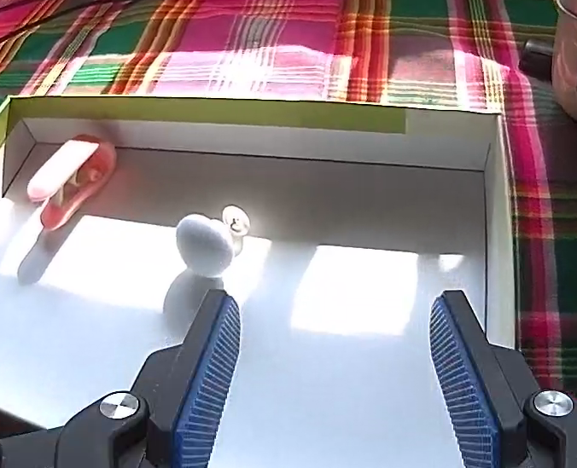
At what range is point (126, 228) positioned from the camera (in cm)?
22.5

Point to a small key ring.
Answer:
(204, 243)

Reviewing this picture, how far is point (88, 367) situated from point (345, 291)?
10.4cm

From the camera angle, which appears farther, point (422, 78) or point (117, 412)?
point (422, 78)

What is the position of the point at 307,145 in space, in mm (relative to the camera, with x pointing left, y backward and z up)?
(-8, -224, 38)

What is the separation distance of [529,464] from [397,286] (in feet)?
0.404

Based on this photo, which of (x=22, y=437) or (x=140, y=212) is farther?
(x=140, y=212)

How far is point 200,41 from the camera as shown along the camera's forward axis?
0.301 meters

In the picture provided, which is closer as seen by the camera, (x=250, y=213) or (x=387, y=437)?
(x=387, y=437)

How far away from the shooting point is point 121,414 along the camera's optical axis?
0.080 meters

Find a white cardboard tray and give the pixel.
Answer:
(497, 196)

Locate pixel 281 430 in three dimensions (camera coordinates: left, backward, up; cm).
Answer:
(0.3, -16.9, -6.7)

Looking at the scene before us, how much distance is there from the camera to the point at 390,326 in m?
0.184

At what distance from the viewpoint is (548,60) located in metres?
0.244

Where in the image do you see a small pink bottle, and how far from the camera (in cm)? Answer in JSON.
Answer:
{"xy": [74, 175], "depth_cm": 22.2}

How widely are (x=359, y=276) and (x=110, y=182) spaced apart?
0.127m

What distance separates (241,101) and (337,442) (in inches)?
5.40

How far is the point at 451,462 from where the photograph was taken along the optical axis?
0.152 meters

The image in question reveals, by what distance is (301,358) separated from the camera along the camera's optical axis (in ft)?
0.598

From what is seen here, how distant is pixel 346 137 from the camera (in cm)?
21.5
